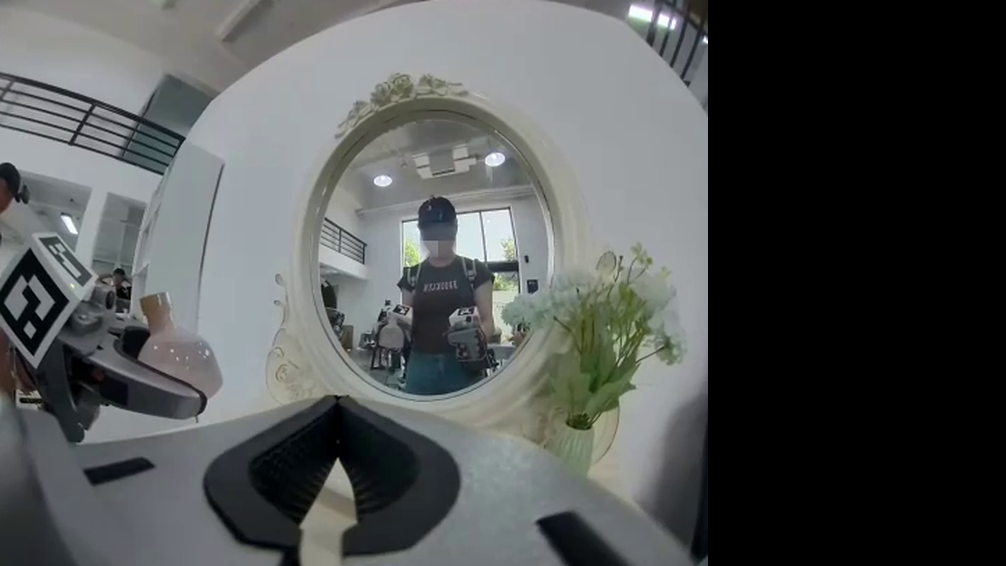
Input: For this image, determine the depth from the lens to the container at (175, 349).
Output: 5.1 inches
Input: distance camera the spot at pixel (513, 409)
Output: 8.5 inches
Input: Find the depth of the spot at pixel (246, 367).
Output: 21.9 inches
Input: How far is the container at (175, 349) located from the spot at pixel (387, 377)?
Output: 12.6 inches
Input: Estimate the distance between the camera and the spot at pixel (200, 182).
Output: 35.1 inches
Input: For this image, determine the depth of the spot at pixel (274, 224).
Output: 22.3 inches
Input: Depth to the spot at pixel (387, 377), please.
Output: 13.7 inches
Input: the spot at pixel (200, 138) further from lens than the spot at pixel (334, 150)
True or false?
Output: true
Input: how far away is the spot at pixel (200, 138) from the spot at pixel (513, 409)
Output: 111.2 inches
